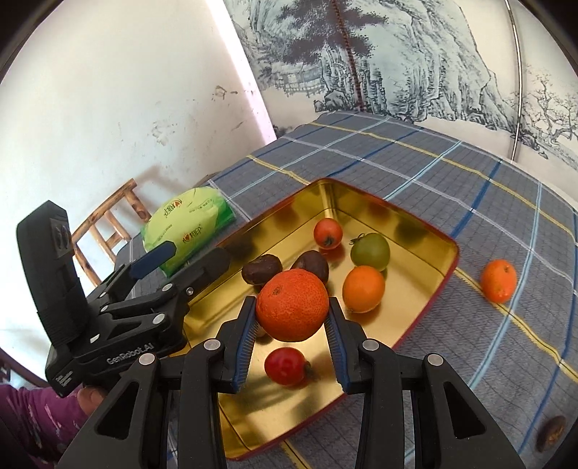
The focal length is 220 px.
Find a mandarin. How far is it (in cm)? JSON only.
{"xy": [292, 305], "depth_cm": 10.0}
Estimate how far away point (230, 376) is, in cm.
6.3
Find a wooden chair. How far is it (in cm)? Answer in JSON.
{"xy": [108, 224], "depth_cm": 64.9}
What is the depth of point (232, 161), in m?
1.004
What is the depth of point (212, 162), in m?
0.943
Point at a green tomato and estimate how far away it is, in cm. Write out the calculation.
Position in the image: (370, 250)
Opposite edges: (350, 249), (390, 253)
Apparent size = √((390 − 350)² + (253 − 249)²) = 40 px
Physical size ≈ 3.6 cm
Distance from the camera = focal length × physical size ÷ apparent size = 220 × 3.6 ÷ 40 = 19.8 cm
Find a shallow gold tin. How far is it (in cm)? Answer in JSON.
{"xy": [438, 274], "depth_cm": 17.8}
